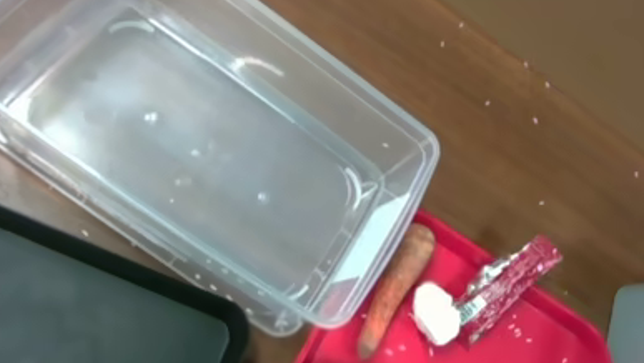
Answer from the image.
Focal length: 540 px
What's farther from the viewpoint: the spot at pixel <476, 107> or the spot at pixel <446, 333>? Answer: the spot at pixel <476, 107>
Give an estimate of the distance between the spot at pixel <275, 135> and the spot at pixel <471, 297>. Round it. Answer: approximately 24 centimetres
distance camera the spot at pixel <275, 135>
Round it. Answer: approximately 51 centimetres
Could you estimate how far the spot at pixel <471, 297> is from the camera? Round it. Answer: approximately 50 centimetres
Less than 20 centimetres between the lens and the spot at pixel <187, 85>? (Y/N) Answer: N
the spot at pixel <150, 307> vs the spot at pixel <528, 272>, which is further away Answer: the spot at pixel <528, 272>
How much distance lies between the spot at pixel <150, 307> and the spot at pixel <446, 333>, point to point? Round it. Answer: approximately 25 centimetres
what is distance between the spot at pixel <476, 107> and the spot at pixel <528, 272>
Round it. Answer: approximately 20 centimetres
